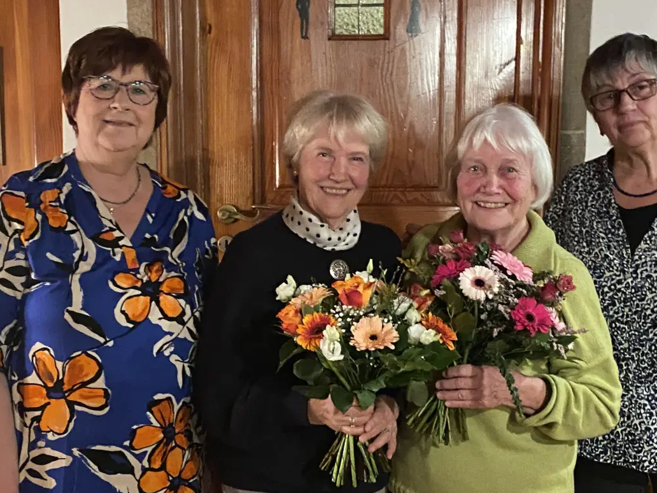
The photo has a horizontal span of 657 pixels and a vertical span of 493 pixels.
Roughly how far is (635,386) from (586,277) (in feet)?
1.02

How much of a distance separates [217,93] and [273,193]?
1.23 ft

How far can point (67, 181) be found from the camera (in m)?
1.37

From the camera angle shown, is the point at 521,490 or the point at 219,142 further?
the point at 219,142

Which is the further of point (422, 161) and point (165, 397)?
point (422, 161)

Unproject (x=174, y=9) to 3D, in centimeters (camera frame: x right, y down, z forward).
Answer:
(-48, -74, 210)

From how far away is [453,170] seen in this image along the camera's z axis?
4.91 feet

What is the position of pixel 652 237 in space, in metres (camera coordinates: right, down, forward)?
(0.73, -0.02, 1.48)

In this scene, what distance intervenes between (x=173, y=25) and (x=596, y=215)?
1.39 metres

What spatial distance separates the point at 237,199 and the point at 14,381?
1.06m

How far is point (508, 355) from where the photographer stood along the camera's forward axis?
1.23 meters

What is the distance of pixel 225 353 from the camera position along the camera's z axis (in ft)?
4.36

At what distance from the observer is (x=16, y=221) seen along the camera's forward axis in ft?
4.25

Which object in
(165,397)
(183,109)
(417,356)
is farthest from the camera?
(183,109)

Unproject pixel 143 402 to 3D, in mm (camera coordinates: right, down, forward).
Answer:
(-369, 312, 1335)

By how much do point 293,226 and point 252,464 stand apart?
49 centimetres

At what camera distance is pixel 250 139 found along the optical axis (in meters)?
2.21

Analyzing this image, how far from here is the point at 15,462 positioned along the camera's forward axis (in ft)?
4.25

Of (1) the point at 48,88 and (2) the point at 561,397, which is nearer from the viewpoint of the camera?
(2) the point at 561,397

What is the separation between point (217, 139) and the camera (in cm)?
222

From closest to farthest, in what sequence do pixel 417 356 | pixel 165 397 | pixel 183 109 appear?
pixel 417 356 < pixel 165 397 < pixel 183 109

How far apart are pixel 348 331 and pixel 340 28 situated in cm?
132

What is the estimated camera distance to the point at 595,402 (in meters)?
1.29
